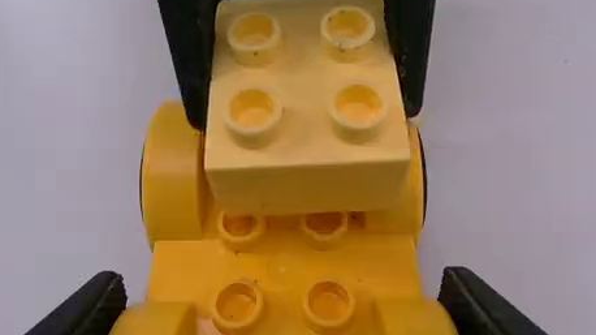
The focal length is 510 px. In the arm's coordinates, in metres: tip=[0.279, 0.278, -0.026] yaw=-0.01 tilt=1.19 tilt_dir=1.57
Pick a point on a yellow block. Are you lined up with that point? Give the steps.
Yellow block: pixel (306, 120)
Spot straight below the gripper: (290, 300)
Offset right in the image ≈ 0.004 m
Offset up in the image ≈ 0.016 m
Image right, in the arm's axes = (cos(yaw), sin(yaw)) = (cos(-0.01), sin(-0.01)) = (1.000, -0.010)
Image up, in the arm's axes = (-sin(yaw), cos(yaw)) = (0.010, 1.000)
Move = offset right · image right + offset up · image up = 0.004 · (1.000, -0.010) + 0.016 · (0.010, 1.000) = (0.004, 0.016) m
Goal = tip + move = (0.279, 0.278) + (0.004, 0.016) = (0.283, 0.294) m
Length of the move = √(0.004² + 0.016²) = 0.016 m
Lined up (within 0.02 m)? 0.016 < 0.02, so yes
